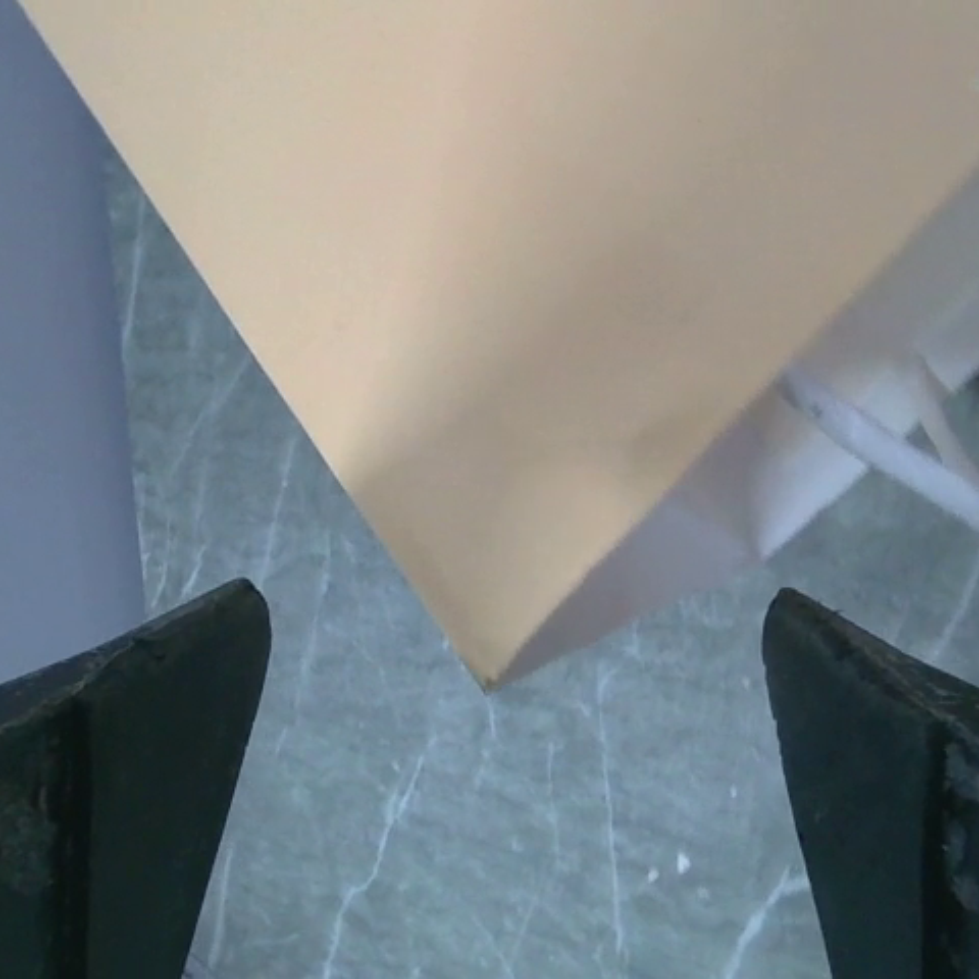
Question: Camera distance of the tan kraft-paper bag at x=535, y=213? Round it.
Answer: 12cm.

